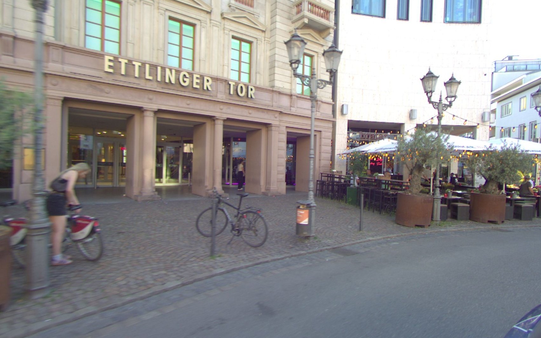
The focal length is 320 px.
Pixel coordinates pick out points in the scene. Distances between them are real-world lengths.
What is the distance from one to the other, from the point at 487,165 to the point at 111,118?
1380 centimetres

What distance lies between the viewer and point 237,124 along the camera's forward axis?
14.3 metres

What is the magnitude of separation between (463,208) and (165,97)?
11097 mm

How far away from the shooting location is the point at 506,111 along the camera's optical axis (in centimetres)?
4114

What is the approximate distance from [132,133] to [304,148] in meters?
9.27

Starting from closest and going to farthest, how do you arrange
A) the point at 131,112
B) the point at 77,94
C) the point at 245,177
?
the point at 77,94 → the point at 131,112 → the point at 245,177

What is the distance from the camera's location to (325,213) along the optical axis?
1044 cm

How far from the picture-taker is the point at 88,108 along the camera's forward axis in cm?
1097

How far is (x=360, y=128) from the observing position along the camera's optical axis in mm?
22889

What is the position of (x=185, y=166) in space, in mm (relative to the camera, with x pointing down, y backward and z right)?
(-149, -20205, -5478)

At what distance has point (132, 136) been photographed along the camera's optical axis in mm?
12037

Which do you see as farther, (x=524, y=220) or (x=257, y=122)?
(x=257, y=122)

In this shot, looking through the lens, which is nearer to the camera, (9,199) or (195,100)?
(9,199)

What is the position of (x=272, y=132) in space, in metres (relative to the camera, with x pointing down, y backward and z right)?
(-1.68, -14.95, 0.09)

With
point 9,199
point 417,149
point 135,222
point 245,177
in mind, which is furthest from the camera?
point 245,177

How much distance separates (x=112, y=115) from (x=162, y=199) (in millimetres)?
3814

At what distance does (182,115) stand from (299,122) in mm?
5984

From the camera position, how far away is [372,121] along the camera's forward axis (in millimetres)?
19393

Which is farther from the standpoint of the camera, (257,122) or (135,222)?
(257,122)

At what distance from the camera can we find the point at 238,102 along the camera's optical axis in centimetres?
1360

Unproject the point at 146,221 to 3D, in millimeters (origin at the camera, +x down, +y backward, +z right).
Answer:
(1282, -8038, -3163)

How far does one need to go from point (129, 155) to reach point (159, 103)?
248 cm

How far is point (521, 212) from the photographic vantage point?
35.7 feet
